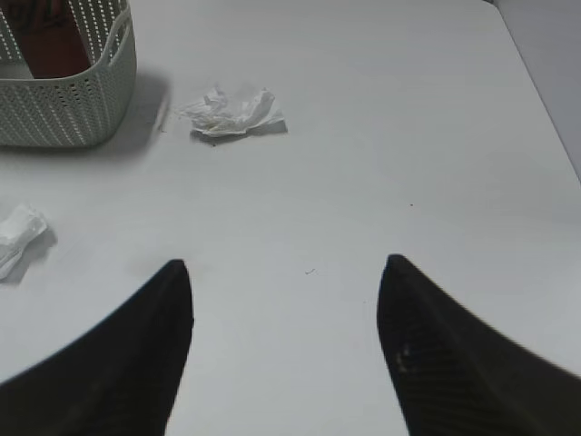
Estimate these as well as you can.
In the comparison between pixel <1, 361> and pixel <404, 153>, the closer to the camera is pixel <1, 361>.
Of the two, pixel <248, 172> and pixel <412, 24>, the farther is pixel <412, 24>.
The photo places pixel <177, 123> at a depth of 462 mm.
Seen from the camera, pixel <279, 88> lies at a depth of 503 mm.
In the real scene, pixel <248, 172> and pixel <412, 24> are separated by 332 mm, point to point.
